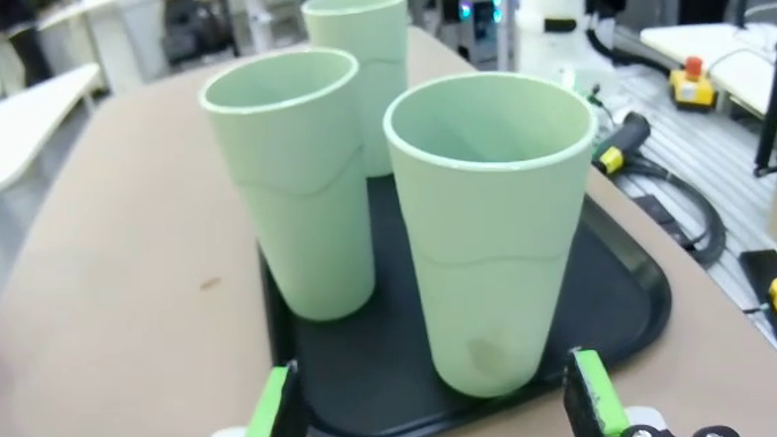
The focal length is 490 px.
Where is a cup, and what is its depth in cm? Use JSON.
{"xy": [489, 148], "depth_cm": 24.0}
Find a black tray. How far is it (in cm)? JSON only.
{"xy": [377, 396], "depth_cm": 26.9}
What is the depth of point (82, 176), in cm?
53.5
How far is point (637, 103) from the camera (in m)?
0.846
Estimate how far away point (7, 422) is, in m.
0.250
